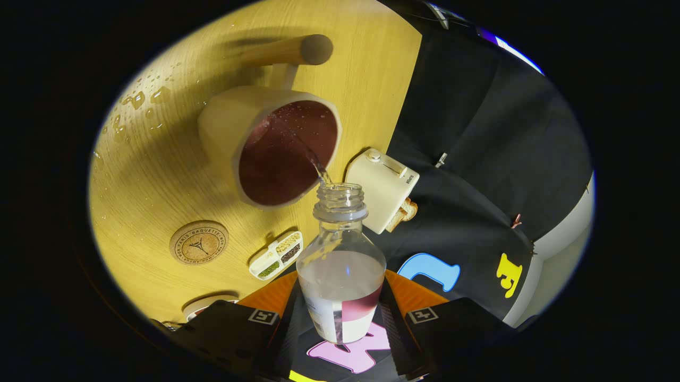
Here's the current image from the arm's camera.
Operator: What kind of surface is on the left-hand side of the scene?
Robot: A light wood-grain tabletop
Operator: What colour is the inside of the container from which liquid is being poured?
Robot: The inside of the container is dark reddish-brown.
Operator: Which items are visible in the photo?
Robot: A mug, a bottle, a miniature toaster, a round coaster and letter shapes
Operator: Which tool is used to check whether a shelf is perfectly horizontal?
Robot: A spirit level
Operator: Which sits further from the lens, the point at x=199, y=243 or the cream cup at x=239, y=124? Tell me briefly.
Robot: The point at x=199, y=243.
